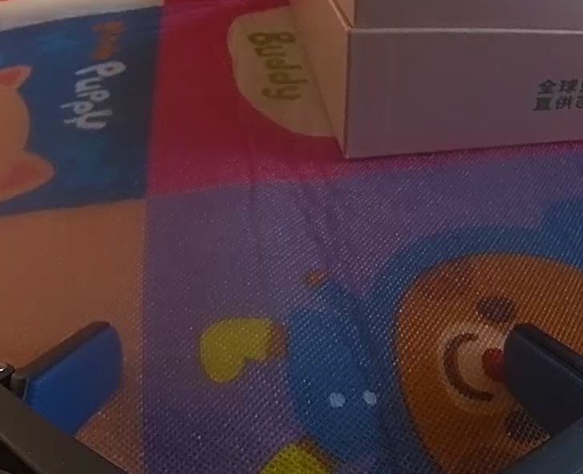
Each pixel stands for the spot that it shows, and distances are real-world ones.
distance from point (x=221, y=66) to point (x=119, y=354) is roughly 17.4 cm
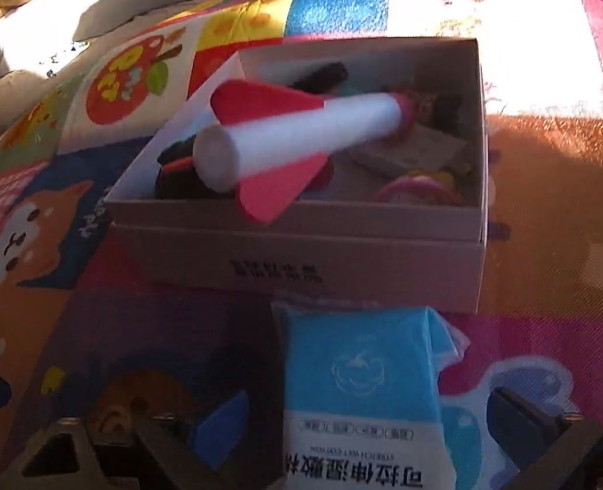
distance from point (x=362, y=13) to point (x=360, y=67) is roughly 10.4 cm
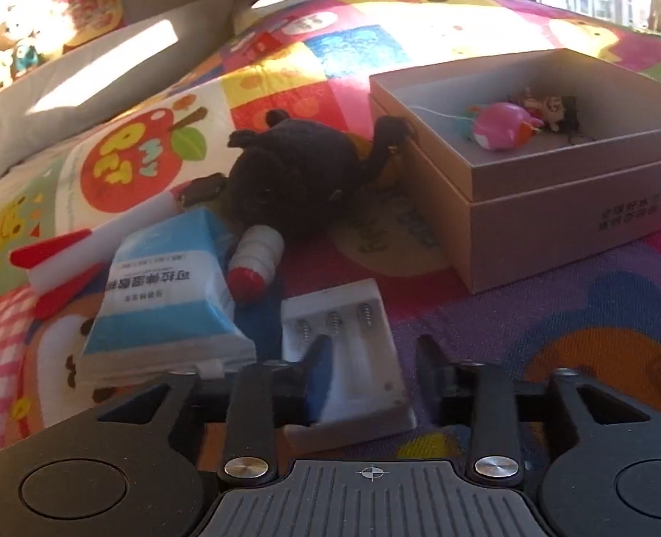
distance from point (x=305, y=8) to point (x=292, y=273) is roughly 49.2 cm
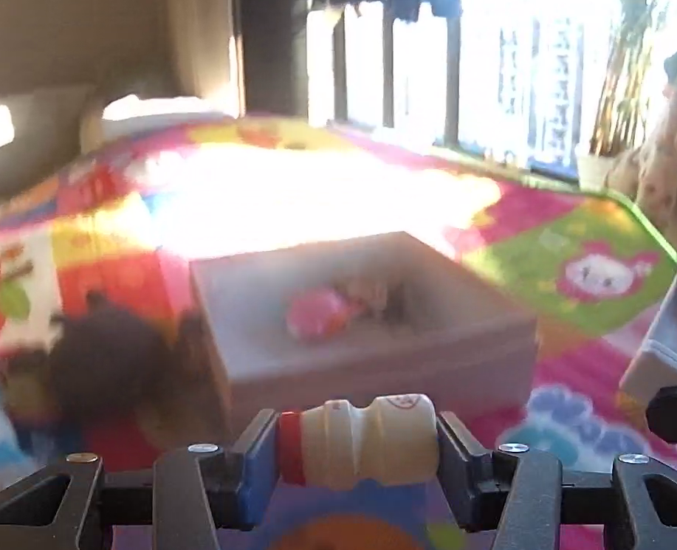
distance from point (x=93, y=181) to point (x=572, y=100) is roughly 219.9 cm
